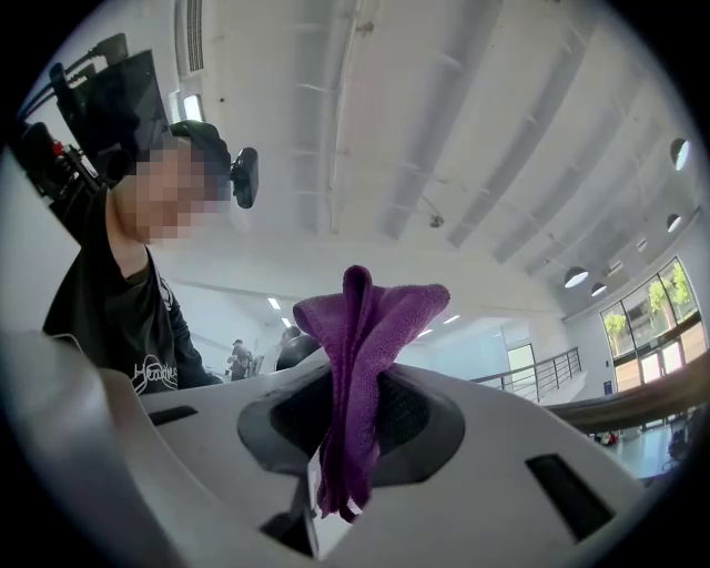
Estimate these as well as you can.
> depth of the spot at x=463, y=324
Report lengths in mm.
5626 millimeters
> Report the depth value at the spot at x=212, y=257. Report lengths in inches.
104.0 inches
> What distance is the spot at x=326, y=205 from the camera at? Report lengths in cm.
256.8 centimeters
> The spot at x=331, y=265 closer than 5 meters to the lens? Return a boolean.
true
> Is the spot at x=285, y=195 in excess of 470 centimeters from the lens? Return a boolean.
false
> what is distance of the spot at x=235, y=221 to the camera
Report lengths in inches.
103.6 inches
